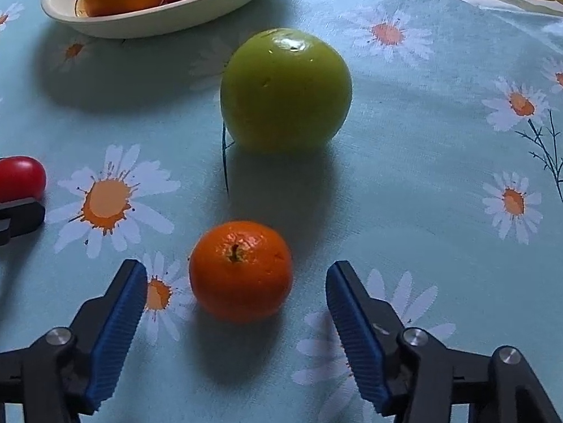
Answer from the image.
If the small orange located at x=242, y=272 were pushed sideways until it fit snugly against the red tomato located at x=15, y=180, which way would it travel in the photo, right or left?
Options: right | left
left
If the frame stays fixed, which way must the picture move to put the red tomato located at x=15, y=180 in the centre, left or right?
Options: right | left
right
